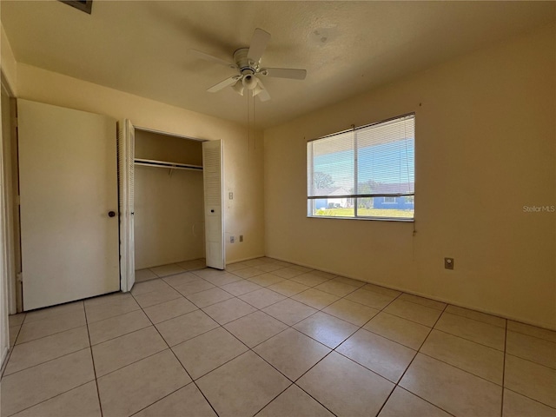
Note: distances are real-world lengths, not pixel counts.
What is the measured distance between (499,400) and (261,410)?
1.33 meters

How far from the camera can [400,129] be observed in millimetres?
2779

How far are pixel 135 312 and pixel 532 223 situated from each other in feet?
12.7

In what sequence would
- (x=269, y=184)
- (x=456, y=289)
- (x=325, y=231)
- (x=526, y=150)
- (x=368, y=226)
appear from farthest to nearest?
(x=269, y=184), (x=325, y=231), (x=368, y=226), (x=456, y=289), (x=526, y=150)

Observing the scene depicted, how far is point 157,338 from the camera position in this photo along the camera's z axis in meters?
1.85

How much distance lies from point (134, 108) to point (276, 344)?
11.2 feet

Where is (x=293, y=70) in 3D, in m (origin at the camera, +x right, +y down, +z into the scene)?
(0.14, -1.28, 2.08)

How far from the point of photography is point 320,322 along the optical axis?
6.84 feet

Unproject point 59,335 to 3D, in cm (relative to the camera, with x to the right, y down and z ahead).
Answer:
(-185, 108, 189)

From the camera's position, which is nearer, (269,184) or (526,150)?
(526,150)

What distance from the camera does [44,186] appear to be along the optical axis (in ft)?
7.82

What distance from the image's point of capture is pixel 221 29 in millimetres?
1917

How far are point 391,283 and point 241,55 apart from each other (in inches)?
123

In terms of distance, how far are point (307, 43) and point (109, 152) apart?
2.59 meters

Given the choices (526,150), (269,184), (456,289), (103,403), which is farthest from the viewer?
(269,184)

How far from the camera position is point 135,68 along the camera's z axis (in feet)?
8.10

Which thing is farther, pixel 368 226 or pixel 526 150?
pixel 368 226

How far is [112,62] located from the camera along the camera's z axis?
7.79 feet

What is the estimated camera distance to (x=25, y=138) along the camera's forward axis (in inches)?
90.4

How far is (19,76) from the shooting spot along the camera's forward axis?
7.73 feet

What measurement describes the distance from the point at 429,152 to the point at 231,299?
2.82 metres

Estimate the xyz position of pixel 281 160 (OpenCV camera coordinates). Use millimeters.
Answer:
(74, -917, 4250)
